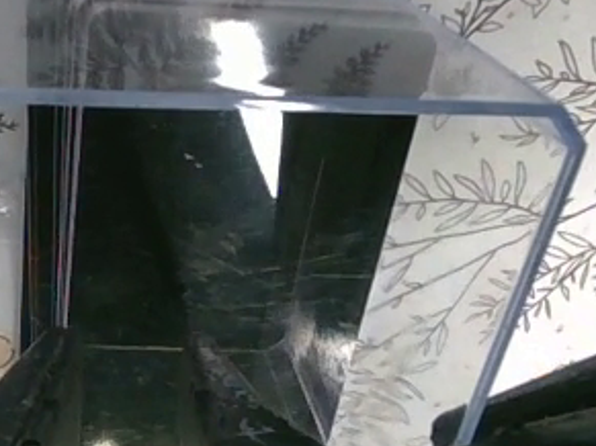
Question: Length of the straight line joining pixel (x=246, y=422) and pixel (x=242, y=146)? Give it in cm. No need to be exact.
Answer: 6

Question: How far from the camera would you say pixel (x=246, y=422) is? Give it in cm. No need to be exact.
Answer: 10

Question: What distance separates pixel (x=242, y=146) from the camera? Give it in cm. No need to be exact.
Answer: 15

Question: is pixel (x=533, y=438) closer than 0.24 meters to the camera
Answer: yes

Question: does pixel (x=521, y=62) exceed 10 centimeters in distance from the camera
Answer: yes

